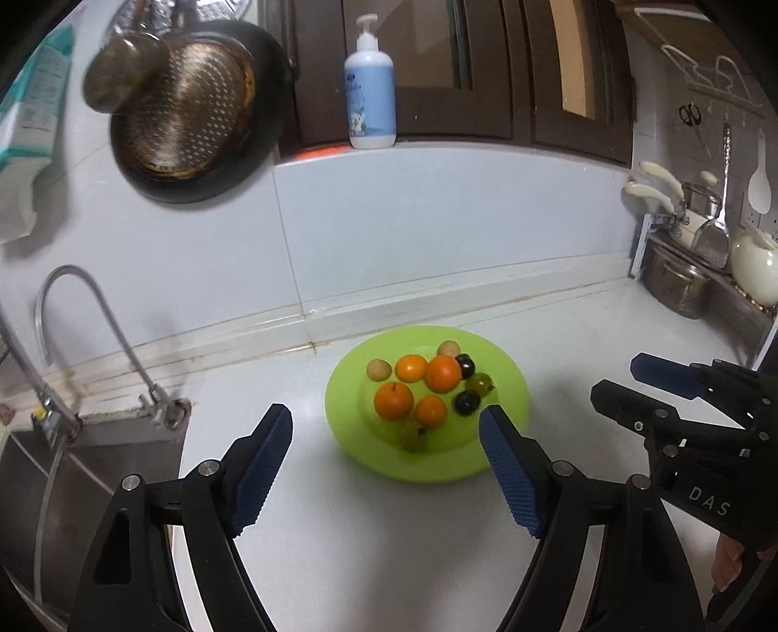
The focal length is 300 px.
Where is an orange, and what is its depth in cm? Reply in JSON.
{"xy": [393, 400], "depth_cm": 28.3}
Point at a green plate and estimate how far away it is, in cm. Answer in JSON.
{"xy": [452, 455], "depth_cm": 25.1}
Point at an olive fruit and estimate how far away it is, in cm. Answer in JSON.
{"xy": [468, 400], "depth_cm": 28.4}
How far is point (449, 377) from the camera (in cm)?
30.4
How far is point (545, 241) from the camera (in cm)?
43.8
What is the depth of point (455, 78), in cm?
32.8
